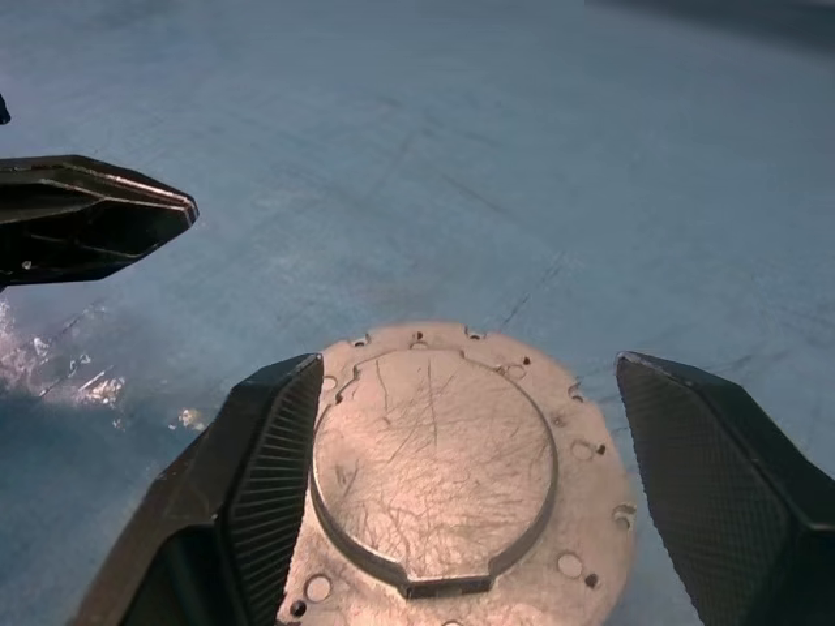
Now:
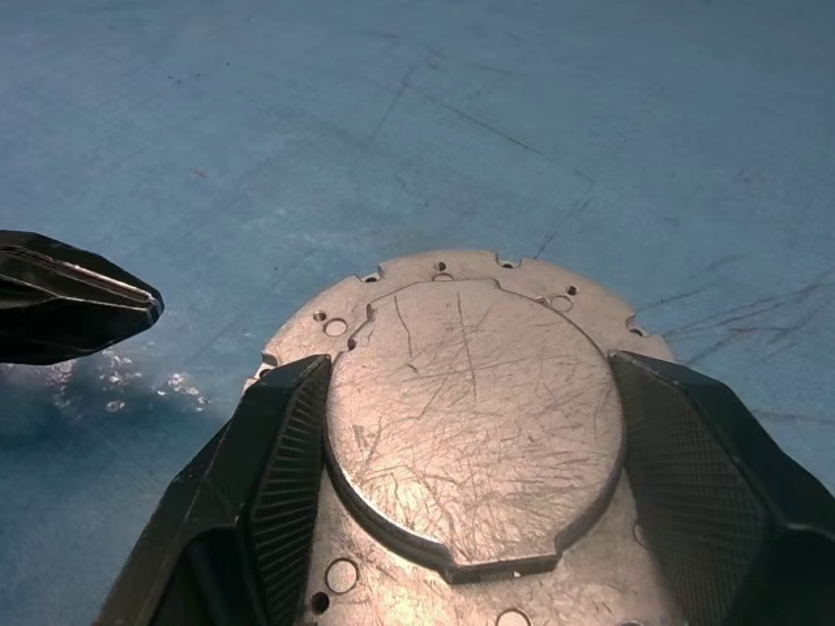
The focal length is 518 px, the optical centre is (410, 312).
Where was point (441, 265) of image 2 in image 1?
[419, 334]
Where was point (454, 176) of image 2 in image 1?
[441, 240]
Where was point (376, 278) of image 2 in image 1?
[364, 342]
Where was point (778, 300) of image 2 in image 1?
[716, 369]
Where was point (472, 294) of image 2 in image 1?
[441, 361]
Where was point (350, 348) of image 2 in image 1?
[337, 402]
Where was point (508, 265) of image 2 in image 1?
[475, 336]
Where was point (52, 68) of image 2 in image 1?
[83, 115]
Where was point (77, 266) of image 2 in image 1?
moved
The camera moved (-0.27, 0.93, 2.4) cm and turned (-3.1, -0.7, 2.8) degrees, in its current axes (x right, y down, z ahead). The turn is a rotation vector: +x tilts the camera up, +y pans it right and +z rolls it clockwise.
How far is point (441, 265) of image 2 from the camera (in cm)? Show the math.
Match in image 1: (419, 334)
Lens distortion: small
Corrected for the turn = (419, 334) rotated by (3.1, 0.7, -2.8) degrees = (426, 305)
Disparity in y = 305 - 265 = 40 px
Pixels from centre = 305 - 312 = -7 px
Depth = (focal length · move down - pixels from centre · move ahead) / disparity = (518 · 0.93 - (-7) · 2.4) / 40 = (481.74 - (-16.8)) / 40 = 498.54 / 40 = 12.5 cm
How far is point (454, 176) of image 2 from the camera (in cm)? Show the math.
Match in image 1: (441, 240)
Lens distortion: small
Corrected for the turn = (441, 240) rotated by (3.1, 0.7, -2.8) degrees = (443, 210)
Disparity in y = 210 - 176 = 34 px
Pixels from centre = 210 - 312 = -102 px
Depth = (focal length · move down - pixels from centre · move ahead) / disparity = (518 · 0.93 - (-102) · 2.4) / 34 = (481.74 - (-244.8)) / 34 = 726.54 / 34 = 21.4 cm
